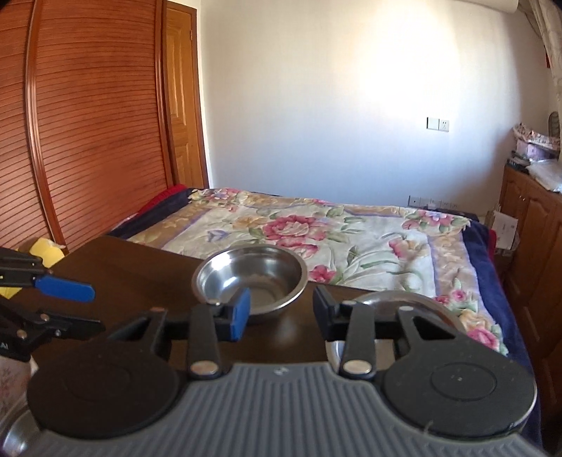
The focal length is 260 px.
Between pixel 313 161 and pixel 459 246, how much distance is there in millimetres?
1302

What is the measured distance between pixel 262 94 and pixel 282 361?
1.995 meters

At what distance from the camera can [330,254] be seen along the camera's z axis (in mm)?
865

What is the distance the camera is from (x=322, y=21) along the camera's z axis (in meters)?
1.397

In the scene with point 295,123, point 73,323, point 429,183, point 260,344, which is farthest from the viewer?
point 295,123

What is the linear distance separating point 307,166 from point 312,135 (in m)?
0.248

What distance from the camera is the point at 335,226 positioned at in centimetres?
104.4

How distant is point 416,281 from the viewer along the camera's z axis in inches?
27.39

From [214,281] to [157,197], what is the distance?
1.042 m

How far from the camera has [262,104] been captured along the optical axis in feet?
6.084

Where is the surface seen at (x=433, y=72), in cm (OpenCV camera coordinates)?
(99.9, -106.4, 128.3)

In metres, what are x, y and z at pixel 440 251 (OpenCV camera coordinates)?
(0.568, 0.073, 0.819)

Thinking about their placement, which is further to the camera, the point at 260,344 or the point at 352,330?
the point at 260,344

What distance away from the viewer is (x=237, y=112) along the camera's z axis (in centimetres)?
196.0

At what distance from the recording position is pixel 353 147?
174.2 cm

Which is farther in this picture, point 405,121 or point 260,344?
point 405,121

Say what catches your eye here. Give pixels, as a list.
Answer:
- shallow bowl [404,302]
- deeper bowl [251,281]

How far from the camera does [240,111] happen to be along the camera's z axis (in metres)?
1.950
